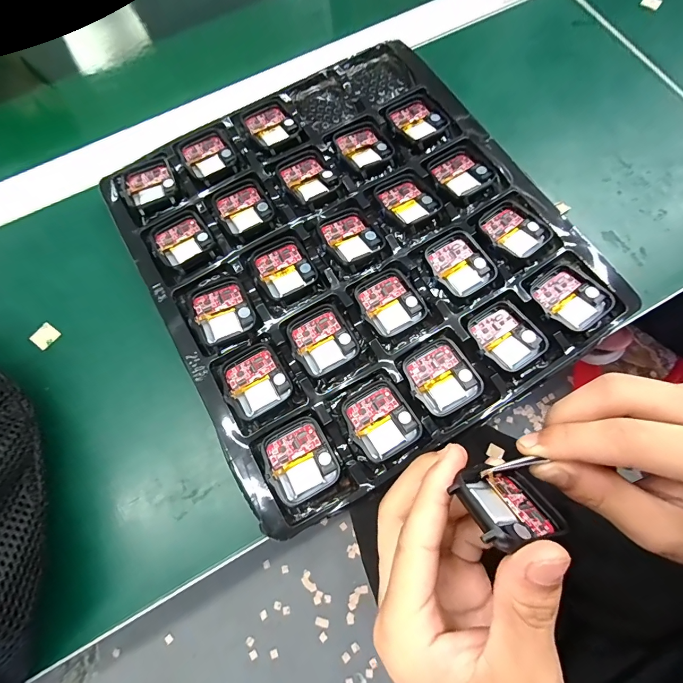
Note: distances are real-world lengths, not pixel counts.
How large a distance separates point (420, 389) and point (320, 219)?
138mm

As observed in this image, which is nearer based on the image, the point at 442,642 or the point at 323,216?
the point at 442,642

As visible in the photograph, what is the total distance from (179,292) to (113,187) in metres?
0.10

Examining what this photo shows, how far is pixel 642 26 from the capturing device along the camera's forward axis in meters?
0.33

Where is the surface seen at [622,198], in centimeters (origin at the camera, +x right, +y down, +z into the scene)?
(22.2, -11.3, 28.0)

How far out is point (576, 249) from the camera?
23.4cm

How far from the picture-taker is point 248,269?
0.24 m

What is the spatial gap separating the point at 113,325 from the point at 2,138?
1129 millimetres

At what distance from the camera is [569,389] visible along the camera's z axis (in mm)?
956

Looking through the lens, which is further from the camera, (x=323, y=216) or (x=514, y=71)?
(x=514, y=71)

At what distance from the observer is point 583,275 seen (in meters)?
0.23

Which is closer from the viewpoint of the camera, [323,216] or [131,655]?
[323,216]

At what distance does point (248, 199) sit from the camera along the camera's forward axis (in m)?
0.26

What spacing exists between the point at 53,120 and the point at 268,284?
1112mm

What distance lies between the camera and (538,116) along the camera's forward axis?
30.3 centimetres

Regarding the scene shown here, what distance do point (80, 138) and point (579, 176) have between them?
4.060 feet

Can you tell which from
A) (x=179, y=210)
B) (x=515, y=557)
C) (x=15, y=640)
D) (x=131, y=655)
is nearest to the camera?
(x=515, y=557)

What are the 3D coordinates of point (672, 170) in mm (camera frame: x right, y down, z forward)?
(266, -138, 286)

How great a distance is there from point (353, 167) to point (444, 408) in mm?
180

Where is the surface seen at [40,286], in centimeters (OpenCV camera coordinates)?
(-22.6, -4.1, 26.6)

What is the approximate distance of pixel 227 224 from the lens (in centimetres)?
25.0

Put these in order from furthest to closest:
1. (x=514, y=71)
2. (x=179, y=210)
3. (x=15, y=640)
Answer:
(x=514, y=71) → (x=179, y=210) → (x=15, y=640)

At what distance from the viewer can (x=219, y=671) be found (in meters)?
0.78
